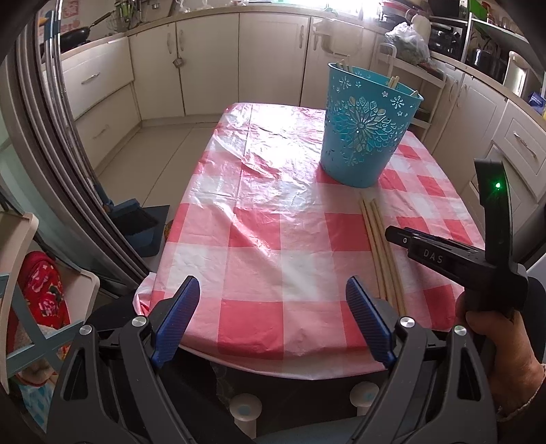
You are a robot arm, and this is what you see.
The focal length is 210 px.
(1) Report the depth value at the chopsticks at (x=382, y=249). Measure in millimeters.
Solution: 252 mm
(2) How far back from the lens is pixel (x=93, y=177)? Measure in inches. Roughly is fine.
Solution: 18 in
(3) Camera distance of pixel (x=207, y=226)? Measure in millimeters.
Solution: 256 mm
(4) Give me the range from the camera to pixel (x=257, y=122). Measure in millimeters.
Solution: 445 mm
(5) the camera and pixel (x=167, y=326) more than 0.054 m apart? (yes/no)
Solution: yes
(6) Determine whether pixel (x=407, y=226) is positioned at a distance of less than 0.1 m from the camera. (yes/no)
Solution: no
